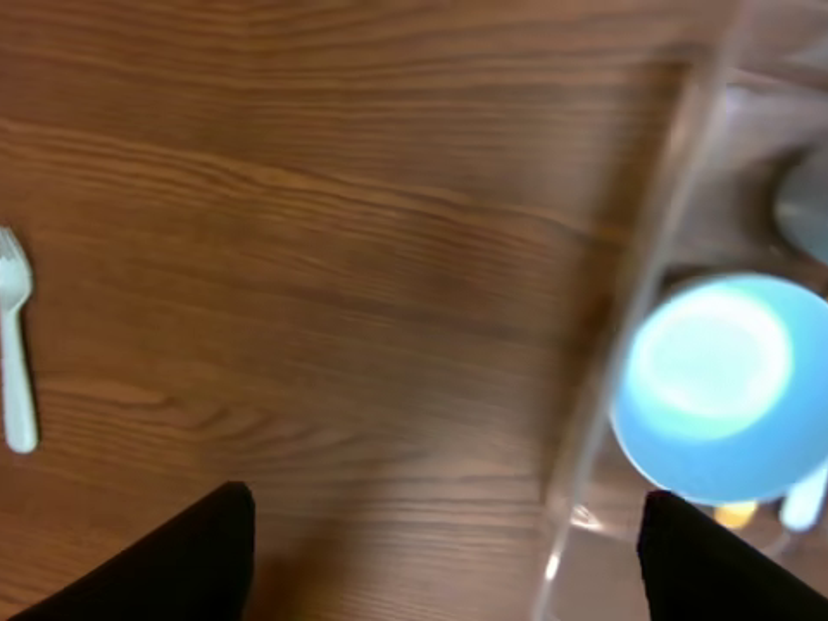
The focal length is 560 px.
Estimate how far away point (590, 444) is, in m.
0.35
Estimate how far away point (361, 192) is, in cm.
33.3
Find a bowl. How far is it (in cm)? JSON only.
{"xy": [740, 388], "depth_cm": 31.6}
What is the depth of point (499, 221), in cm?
32.9
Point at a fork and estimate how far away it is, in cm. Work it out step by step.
Pixel: (11, 337)
Edges: (3, 226), (30, 452)
Apparent size = √((30 - 3)² + (452 - 226)²) = 228 px
True size ≈ 15.7 cm
Distance = focal length · true size / apparent size = 560 · 15.7 / 228 = 38.6 cm
